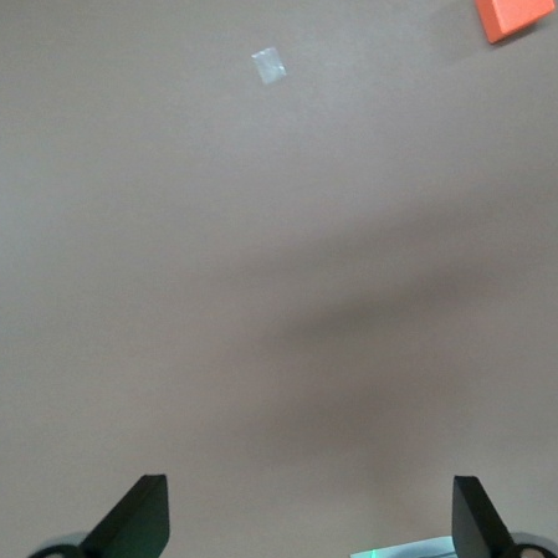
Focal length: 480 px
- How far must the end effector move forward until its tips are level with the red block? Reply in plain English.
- Roughly 28.9 centimeters ahead of the tips.
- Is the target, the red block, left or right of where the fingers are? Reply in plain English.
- Easy: right.
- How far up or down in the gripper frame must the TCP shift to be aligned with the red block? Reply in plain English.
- Around 29.2 centimeters up, I think.
